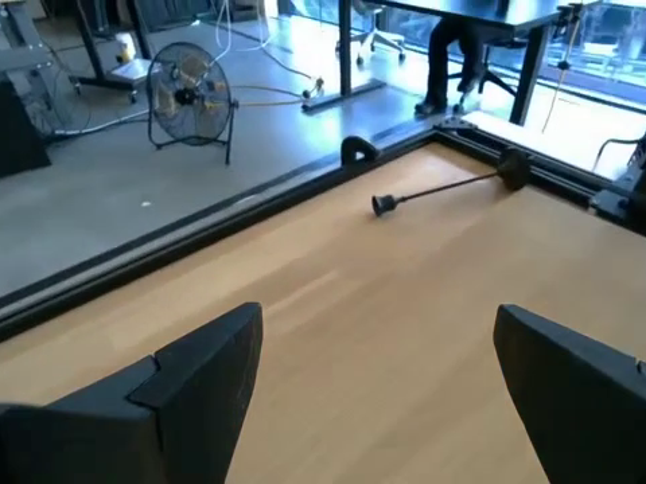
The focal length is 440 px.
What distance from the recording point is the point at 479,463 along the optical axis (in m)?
0.227

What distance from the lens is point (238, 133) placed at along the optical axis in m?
2.862

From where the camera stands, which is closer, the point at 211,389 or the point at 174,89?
the point at 211,389

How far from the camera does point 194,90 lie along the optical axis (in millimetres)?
2563

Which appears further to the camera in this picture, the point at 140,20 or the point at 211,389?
the point at 140,20

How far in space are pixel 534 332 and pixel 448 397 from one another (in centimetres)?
18.8

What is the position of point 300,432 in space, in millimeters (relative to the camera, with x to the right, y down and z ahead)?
(-12, 108, 245)

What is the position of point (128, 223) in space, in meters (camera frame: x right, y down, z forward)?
(-0.937, -0.087, 2.126)

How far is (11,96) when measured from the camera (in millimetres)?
2388

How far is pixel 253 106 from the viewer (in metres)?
3.184

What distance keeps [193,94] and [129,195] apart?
71.2 centimetres

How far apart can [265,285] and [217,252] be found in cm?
9.7

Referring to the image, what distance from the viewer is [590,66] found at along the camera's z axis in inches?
113.33

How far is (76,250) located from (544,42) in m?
2.402

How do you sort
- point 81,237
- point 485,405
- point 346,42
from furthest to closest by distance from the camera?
point 346,42 → point 81,237 → point 485,405

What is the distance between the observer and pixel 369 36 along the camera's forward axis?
3897mm

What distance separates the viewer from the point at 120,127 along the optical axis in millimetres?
2969

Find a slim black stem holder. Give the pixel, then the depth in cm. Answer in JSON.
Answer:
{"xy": [388, 203], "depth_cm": 63.6}
